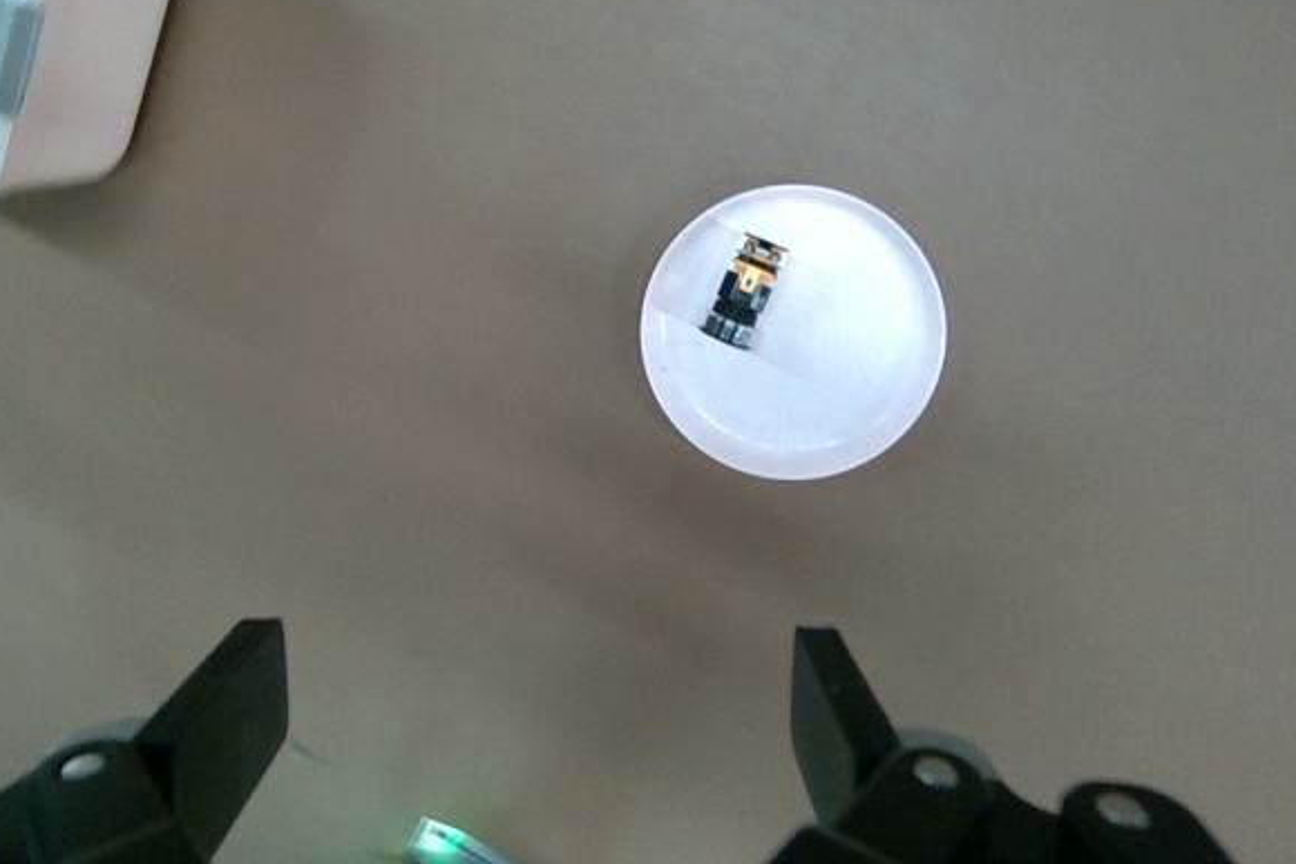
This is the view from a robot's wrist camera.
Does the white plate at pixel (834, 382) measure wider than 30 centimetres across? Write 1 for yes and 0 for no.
0
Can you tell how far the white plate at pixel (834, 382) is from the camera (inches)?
22 inches or so.
